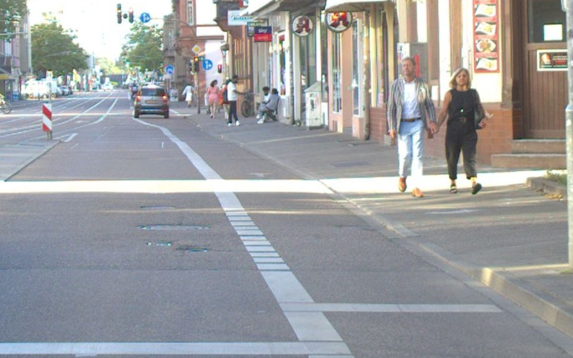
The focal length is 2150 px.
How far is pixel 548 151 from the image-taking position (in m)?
31.3

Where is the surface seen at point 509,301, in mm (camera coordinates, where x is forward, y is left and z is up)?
(14725, -1511, -825)

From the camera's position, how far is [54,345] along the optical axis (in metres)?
12.2

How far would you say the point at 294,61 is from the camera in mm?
78605

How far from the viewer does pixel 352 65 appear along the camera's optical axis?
55.7 metres

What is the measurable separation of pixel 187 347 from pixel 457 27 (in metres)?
25.3

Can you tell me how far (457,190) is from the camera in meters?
27.0

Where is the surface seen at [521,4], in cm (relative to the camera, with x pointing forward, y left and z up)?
(3199, -347, 258)

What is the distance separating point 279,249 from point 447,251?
4.94 feet

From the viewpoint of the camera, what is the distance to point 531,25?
3190 cm

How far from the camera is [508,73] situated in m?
32.2

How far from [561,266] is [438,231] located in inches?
213

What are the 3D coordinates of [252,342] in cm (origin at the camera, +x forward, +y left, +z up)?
(1224, 19, -92)

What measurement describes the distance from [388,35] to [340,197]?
19.9m

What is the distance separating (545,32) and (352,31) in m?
24.3

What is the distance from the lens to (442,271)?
55.5 ft

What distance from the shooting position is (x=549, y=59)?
3198 cm
